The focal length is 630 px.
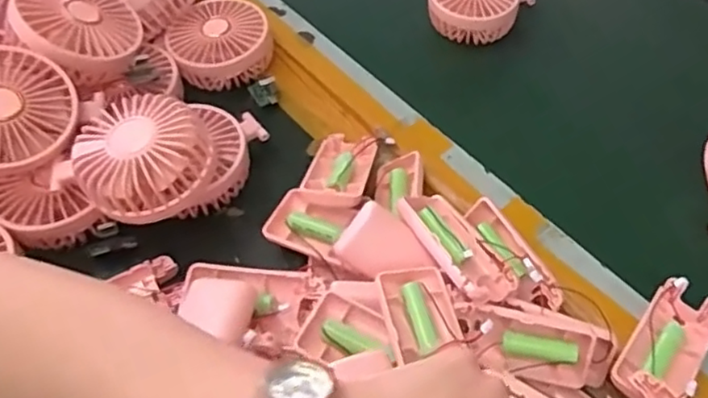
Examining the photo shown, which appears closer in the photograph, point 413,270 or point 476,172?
point 413,270

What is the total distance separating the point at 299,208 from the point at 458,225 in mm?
119

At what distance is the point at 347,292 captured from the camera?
0.431 meters

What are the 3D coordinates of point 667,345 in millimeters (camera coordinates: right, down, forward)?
(210, 98, 409)

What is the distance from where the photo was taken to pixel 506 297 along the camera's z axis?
421 millimetres

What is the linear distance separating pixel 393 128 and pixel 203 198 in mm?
165

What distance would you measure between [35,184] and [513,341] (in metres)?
0.350

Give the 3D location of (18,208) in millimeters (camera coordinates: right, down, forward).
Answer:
(-230, 4, 488)

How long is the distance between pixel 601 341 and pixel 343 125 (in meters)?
0.277

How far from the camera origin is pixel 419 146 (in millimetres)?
530

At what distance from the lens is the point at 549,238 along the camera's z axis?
469 mm

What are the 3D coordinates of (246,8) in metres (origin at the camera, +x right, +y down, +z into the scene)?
(-0.095, -0.174, 0.580)

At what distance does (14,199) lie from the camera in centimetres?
48.6

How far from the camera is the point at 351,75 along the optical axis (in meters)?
0.587

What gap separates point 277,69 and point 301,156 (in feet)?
0.336

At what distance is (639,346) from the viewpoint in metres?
0.408

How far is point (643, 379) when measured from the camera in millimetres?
375

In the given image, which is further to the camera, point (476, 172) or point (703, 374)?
point (476, 172)

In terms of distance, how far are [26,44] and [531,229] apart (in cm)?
38.8

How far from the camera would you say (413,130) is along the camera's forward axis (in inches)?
21.24
